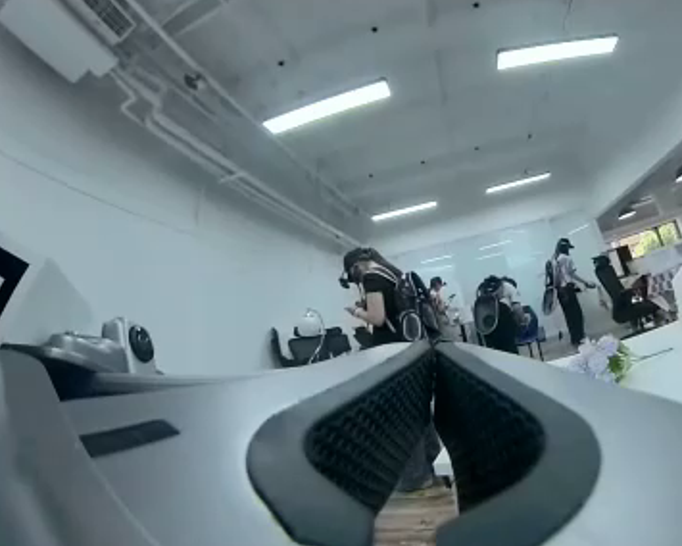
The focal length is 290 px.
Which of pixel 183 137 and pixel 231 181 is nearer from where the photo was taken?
pixel 183 137

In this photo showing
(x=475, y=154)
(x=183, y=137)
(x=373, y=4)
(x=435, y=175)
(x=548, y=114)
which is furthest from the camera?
(x=435, y=175)

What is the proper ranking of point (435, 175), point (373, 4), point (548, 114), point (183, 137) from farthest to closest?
point (435, 175) > point (548, 114) > point (183, 137) > point (373, 4)

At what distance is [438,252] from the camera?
19.132 ft

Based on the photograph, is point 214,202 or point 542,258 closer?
point 214,202

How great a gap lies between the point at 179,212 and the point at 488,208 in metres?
5.372

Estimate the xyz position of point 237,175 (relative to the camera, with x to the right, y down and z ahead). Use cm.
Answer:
(-122.1, -104.0, 327.2)

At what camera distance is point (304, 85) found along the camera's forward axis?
3.066 metres

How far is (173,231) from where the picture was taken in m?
3.149

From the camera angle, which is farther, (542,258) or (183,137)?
(542,258)

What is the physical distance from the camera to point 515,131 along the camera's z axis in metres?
3.921

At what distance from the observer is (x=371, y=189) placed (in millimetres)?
5928

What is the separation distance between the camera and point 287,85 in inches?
120.18

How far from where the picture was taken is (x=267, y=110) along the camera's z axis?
348.5 cm

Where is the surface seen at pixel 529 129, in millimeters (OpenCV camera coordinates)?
(3175, -2399, 3835)

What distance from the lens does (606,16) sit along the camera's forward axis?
57.39 inches

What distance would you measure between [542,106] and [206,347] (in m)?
5.625

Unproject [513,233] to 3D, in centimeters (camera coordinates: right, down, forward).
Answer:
(346.6, -67.8, 516.3)

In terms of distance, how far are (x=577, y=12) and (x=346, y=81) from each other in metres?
2.865

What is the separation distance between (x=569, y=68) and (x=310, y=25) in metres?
3.384

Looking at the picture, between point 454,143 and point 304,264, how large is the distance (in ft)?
11.110

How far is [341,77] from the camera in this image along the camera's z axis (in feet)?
9.644

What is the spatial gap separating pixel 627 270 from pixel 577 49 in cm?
335.5
